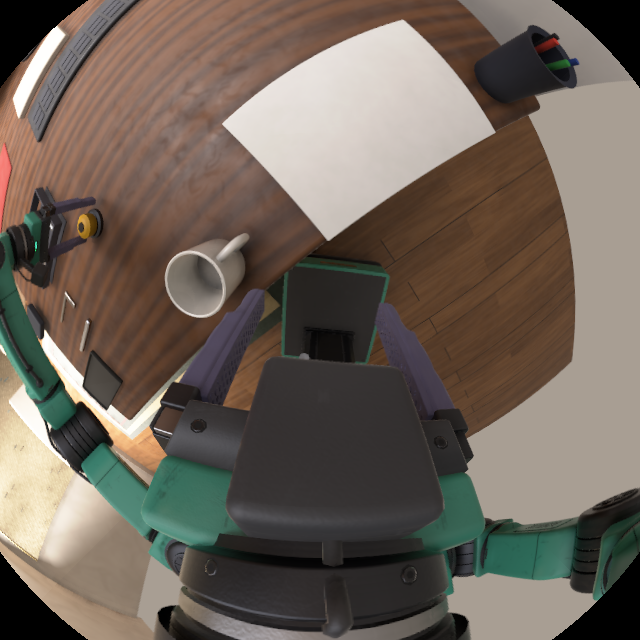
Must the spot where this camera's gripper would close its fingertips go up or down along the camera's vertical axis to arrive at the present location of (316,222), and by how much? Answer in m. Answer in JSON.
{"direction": "up", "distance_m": 0.125}

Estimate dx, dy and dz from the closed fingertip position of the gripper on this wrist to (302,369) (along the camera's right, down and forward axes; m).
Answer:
(-0.005, 0.020, -0.121)

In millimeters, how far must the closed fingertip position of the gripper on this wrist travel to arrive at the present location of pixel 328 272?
712

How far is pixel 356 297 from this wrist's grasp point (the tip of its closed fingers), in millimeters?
756

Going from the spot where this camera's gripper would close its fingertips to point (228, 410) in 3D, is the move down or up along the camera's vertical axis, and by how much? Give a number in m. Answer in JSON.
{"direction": "down", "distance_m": 0.035}

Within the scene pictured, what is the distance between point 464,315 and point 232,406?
1.672 m

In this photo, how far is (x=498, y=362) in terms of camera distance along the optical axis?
138.6cm

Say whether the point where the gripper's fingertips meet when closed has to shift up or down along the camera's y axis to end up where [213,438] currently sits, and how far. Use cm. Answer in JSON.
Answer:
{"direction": "down", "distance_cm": 4.0}

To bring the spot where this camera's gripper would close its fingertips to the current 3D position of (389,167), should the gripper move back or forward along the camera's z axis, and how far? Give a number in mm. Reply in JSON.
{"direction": "forward", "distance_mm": 99}

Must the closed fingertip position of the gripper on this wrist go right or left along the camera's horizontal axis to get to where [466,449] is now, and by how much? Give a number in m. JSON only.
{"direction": "right", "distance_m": 0.050}

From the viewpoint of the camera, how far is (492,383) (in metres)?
1.490

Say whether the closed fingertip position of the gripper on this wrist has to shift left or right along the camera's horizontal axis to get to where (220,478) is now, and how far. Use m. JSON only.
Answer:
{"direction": "left", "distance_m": 0.023}

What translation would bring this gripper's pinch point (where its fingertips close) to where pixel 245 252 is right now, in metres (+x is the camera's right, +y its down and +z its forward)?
(-0.112, -0.091, 0.166)

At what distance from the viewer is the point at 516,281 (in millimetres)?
1086

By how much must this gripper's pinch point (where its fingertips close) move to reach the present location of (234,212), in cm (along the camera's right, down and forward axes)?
(-12.4, -14.5, 13.6)

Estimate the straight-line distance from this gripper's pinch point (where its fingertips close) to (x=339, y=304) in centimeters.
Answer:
76.0

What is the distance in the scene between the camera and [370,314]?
3.089ft

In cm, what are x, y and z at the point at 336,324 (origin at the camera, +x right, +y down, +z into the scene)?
(6.7, 1.8, 96.6)

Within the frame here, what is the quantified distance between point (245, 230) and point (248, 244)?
22 millimetres

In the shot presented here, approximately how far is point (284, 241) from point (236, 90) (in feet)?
0.825
